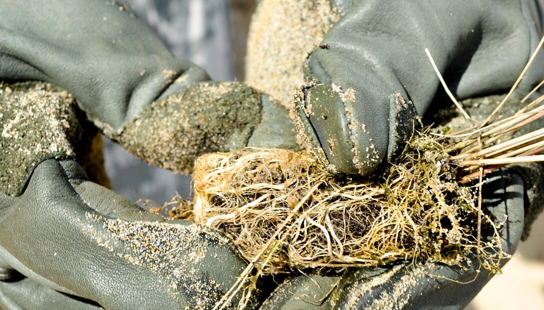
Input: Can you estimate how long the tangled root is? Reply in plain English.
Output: At its longest, the tangled root measures roughly 12.0 centimetres.
